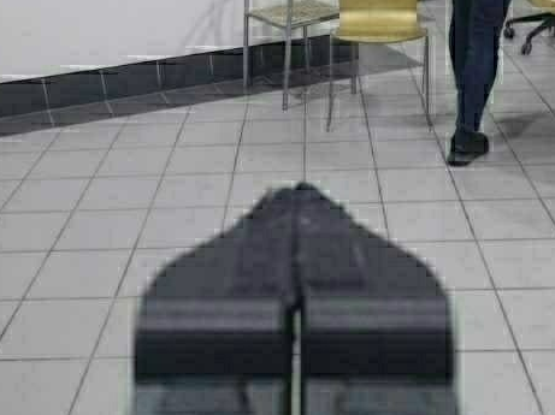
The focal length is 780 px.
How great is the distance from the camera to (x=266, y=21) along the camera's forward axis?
10.977 ft

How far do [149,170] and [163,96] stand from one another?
77.9cm

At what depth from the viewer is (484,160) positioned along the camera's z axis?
2.815 m

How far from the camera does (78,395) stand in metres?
1.872

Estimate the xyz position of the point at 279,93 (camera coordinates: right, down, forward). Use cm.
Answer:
(1.0, -52.3, 355.1)

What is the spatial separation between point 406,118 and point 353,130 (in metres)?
0.249

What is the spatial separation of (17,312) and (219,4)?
6.155ft

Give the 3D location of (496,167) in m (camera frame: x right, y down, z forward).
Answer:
(0.782, -0.141, 2.753)

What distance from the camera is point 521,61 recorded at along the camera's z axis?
12.357ft

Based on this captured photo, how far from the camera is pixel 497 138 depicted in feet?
9.746

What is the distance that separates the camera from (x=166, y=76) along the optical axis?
142.72 inches

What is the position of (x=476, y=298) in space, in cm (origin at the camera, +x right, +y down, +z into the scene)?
(52.9, 24.5, 207.5)

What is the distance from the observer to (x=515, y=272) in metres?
2.174

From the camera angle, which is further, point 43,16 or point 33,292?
point 43,16

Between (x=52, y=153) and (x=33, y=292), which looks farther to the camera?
(x=52, y=153)

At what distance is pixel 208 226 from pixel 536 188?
1.101 meters

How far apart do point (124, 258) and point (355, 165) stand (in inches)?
36.32

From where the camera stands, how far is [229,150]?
3.029 metres

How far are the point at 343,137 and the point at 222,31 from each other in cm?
92.0

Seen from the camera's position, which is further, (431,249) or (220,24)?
(220,24)

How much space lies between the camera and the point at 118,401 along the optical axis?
184.1 centimetres
